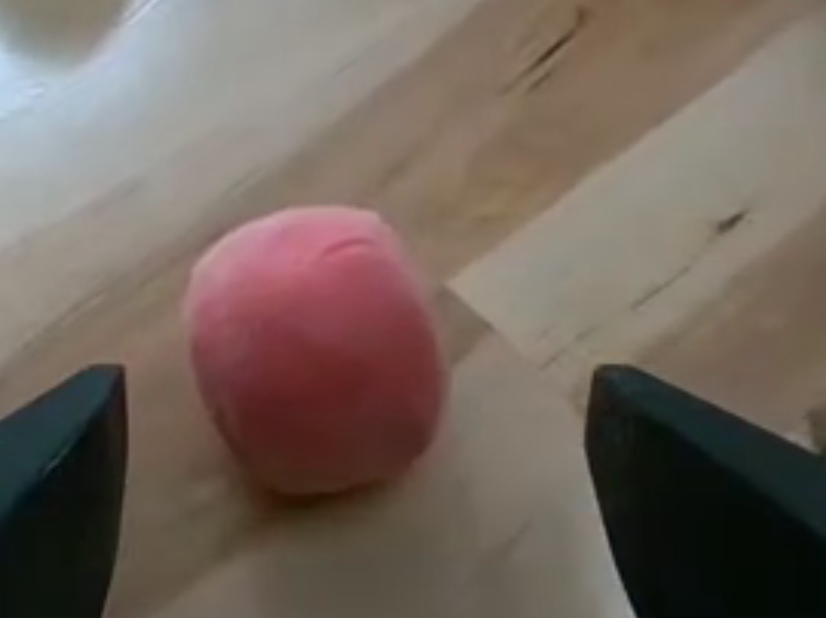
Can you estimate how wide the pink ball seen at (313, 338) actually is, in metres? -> 0.026
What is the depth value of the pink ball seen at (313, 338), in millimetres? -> 103
